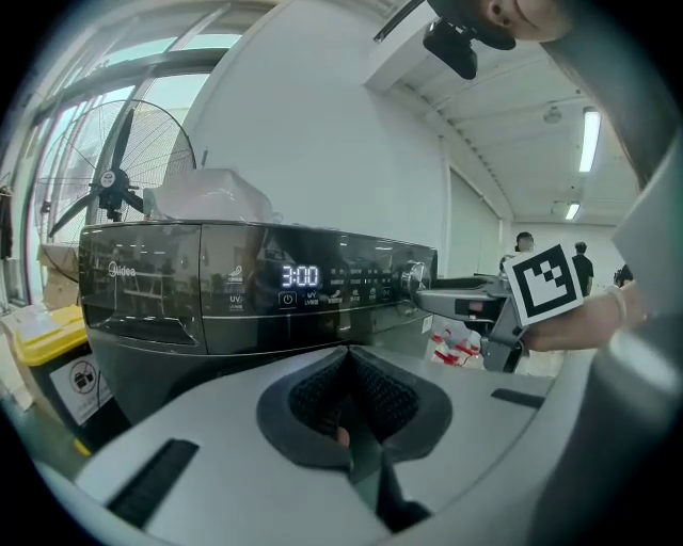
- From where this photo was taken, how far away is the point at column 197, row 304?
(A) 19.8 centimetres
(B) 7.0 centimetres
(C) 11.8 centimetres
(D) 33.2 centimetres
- C
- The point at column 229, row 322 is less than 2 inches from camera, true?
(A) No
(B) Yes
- A
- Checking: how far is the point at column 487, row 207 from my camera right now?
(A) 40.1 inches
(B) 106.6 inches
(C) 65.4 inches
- B
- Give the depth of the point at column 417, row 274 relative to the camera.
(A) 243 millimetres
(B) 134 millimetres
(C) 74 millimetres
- A
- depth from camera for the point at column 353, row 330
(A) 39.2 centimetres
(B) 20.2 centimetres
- B
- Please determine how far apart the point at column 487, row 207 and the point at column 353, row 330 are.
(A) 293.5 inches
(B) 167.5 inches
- B
